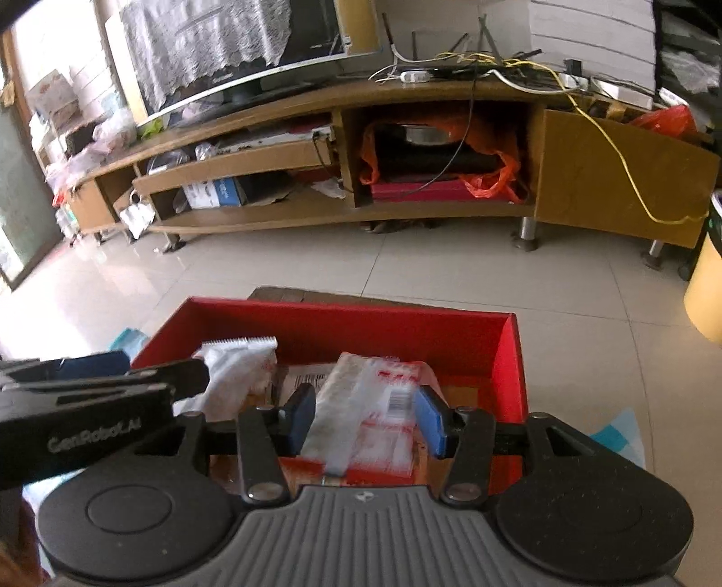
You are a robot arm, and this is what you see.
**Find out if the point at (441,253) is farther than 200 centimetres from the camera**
Nope

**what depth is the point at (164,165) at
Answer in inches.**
I'd estimate 30.7 inches.

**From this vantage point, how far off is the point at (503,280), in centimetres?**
Somewhere near 68.2 centimetres.

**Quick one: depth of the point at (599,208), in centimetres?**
The point at (599,208) sits about 52.1 centimetres away.

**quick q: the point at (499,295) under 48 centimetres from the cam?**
Nope

